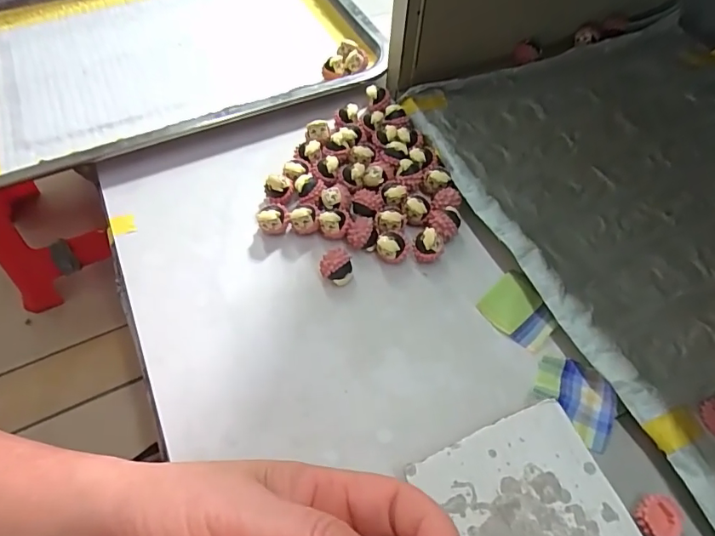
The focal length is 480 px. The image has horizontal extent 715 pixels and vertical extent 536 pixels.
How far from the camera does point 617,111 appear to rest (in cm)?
37.6

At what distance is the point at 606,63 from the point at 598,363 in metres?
0.291

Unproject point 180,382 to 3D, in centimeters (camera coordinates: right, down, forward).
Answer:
(-9.8, 6.3, 26.3)

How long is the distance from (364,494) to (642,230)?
0.248 m

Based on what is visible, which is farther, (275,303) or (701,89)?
(701,89)

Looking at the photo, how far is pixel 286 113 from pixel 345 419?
24.7 cm

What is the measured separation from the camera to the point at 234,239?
31.8cm

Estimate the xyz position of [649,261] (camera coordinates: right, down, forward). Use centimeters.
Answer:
(17.9, -0.4, 30.4)

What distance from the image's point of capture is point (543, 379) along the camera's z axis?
26.5 cm

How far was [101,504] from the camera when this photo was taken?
187mm

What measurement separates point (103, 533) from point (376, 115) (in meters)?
0.305

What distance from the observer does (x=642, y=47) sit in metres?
0.435

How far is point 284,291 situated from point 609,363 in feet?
0.599

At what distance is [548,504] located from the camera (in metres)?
0.217

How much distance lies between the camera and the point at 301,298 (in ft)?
0.957

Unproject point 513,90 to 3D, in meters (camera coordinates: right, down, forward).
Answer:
(0.125, -0.143, 0.394)

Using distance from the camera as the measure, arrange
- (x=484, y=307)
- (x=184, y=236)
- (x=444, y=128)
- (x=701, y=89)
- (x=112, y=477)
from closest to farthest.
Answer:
1. (x=112, y=477)
2. (x=484, y=307)
3. (x=184, y=236)
4. (x=444, y=128)
5. (x=701, y=89)

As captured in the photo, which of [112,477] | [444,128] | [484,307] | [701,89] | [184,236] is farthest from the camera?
[701,89]

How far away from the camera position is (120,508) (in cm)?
18.0

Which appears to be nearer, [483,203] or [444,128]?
[483,203]

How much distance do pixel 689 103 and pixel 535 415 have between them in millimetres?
310

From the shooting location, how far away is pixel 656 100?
391mm

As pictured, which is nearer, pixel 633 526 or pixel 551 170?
pixel 633 526
